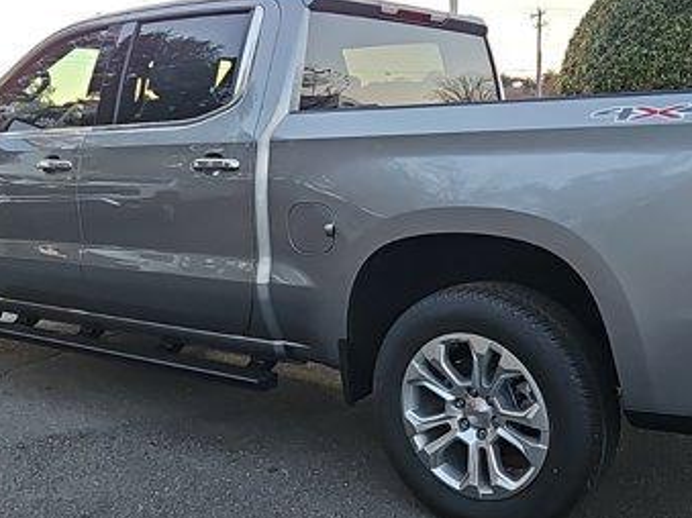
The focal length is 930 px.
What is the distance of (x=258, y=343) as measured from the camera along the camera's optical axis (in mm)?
3899

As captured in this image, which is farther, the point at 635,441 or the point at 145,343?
the point at 145,343

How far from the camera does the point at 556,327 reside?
3.02 metres

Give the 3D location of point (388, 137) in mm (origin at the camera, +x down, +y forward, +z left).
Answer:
(-431, 3297, -152)

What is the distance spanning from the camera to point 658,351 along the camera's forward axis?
9.19ft

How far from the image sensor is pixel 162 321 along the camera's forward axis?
13.9 feet

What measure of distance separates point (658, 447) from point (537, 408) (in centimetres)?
127

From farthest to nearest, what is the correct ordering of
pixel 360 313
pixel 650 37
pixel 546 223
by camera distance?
pixel 650 37, pixel 360 313, pixel 546 223

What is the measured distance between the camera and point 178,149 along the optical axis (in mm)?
3971

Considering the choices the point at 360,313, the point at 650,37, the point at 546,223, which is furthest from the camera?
the point at 650,37

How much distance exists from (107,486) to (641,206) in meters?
2.34

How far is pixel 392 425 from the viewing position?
3.41m

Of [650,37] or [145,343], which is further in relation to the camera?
[650,37]

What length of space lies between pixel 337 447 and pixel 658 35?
714 centimetres

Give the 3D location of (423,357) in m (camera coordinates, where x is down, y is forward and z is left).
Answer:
(0.35, 3.30, -0.27)

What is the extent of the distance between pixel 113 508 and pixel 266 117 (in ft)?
5.29

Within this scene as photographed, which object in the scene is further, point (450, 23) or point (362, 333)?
point (450, 23)

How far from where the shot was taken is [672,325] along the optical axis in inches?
109

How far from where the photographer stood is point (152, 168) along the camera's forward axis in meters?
4.08

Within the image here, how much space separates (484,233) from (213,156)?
1.29 m

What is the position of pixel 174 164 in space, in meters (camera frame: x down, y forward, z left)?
(-0.41, 3.99, 0.73)

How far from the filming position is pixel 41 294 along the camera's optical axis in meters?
4.78

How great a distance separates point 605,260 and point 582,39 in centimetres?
836
